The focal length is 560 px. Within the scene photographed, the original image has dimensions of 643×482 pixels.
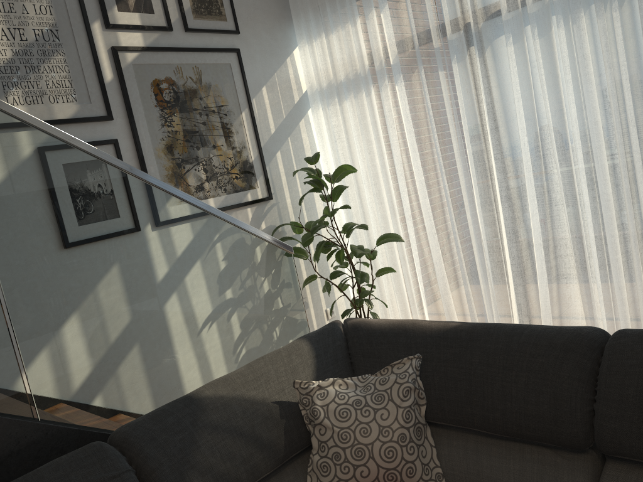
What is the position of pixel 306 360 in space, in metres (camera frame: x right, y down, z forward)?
(-0.05, 0.40, 1.85)

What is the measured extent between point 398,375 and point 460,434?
0.80 feet

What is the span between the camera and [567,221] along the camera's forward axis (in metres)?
2.89

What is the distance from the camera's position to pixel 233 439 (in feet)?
5.04

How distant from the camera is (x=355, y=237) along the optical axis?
152 inches

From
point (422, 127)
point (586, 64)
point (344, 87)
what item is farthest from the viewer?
point (344, 87)

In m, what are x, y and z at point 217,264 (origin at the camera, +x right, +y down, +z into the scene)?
(-0.37, 0.08, 1.98)

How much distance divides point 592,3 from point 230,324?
2.30 m

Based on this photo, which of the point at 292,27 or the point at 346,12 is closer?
the point at 346,12

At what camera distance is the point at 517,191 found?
311cm

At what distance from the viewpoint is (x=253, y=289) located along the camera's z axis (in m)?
2.09

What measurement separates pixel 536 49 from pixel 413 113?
810mm

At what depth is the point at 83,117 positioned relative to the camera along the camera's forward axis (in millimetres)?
2824

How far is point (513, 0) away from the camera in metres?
2.84

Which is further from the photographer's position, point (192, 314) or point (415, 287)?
point (415, 287)

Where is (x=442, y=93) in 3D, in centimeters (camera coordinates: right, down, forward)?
(72, -88, 332)

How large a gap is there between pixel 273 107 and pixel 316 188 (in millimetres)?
699

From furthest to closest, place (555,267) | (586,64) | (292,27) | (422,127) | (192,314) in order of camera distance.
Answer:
1. (292,27)
2. (422,127)
3. (555,267)
4. (586,64)
5. (192,314)

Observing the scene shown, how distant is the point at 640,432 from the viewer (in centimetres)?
125

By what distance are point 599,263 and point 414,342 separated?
5.13 feet

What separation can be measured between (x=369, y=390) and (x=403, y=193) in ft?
6.77

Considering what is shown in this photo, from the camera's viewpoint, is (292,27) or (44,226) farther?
(292,27)

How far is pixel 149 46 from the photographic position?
3.12 m
